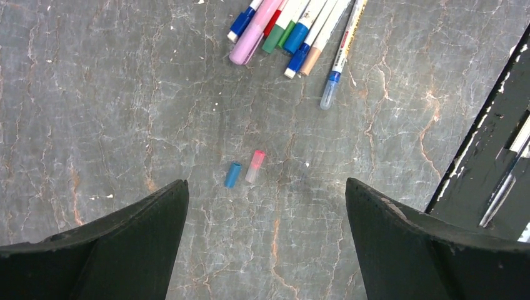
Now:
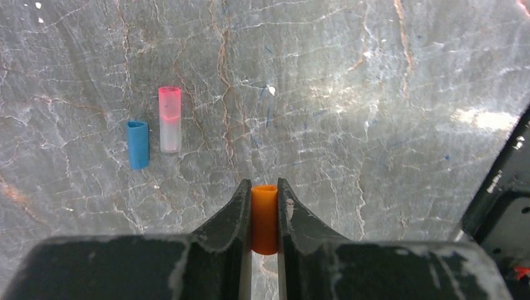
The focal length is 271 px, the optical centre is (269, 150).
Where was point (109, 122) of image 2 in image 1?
[222, 160]
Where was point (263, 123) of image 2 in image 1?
[299, 179]
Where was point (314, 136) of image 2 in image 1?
[322, 192]
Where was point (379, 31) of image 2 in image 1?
[362, 150]
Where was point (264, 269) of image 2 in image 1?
[273, 271]
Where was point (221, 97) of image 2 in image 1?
[282, 162]
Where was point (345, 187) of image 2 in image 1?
[333, 226]
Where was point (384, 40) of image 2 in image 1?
[363, 155]
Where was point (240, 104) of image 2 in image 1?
[290, 167]
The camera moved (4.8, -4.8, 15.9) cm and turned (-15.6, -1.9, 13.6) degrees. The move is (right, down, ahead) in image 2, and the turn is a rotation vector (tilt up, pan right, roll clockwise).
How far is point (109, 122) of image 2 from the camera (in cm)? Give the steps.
In image 1: (222, 160)
Lens distortion: small
Corrected for the turn = (222, 160) rotated by (15.6, 1.9, -13.6) degrees = (225, 96)
Disparity in x = 225 - 109 = 116 px
Pixels from centre = 225 - 269 = -44 px
Depth = (focal length * move right - pixels from centre * move ahead) / disparity = (271 * 4.8 - (-44) * 15.9) / 116 = (1300.8 - (-699.6)) / 116 = 2000.4 / 116 = 17.2 cm
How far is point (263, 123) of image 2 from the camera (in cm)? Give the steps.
In image 1: (299, 179)
Lens distortion: small
Corrected for the turn = (299, 179) rotated by (15.6, 1.9, -13.6) degrees = (306, 96)
Disparity in x = 306 - 263 = 43 px
Pixels from centre = 306 - 269 = 37 px
Depth = (focal length * move right - pixels from centre * move ahead) / disparity = (271 * 4.8 - 37 * 15.9) / 43 = (1300.8 - 588.3) / 43 = 712.5 / 43 = 16.6 cm
